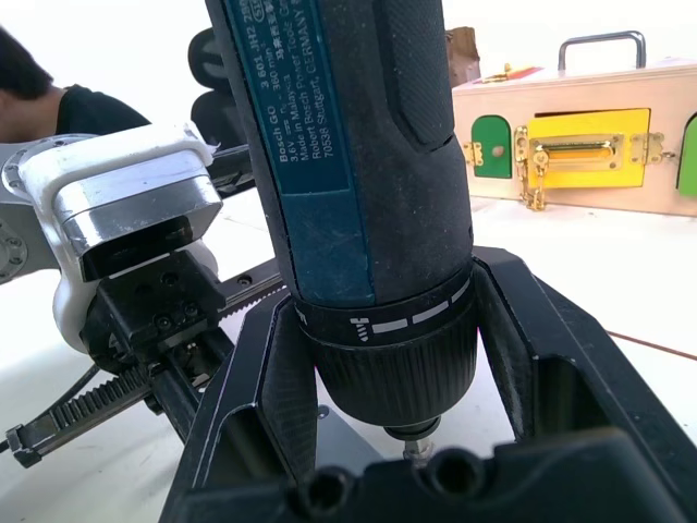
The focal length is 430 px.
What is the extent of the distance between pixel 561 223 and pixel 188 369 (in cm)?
33.7

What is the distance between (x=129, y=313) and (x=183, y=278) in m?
0.02

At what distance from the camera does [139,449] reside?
0.603 ft

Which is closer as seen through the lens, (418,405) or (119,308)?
(418,405)

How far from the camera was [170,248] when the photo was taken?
133 mm

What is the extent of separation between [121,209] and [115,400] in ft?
0.23

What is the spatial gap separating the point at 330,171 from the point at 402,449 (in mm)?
139

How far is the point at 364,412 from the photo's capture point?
0.08 m

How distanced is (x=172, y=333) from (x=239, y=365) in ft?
0.24

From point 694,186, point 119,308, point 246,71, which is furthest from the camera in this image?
point 694,186

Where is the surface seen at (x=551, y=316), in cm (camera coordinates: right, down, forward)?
(3.1, 0.9, 6.4)

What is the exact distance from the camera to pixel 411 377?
0.08 m

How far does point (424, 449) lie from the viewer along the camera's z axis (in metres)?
0.10

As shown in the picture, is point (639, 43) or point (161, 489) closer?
point (161, 489)

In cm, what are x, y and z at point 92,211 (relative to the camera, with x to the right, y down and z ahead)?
(-6.3, -1.2, 10.3)

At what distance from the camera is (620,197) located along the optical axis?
361mm

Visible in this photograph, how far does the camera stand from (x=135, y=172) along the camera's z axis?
10.9 centimetres

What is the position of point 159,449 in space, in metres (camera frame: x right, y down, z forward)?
(-0.083, 0.083, 0.184)

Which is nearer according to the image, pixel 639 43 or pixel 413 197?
pixel 413 197

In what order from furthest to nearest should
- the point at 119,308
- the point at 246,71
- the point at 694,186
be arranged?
the point at 694,186 > the point at 119,308 > the point at 246,71

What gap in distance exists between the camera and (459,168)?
7.1 centimetres

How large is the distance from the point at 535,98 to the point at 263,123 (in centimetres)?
37.9

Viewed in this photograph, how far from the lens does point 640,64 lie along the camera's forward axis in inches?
13.90
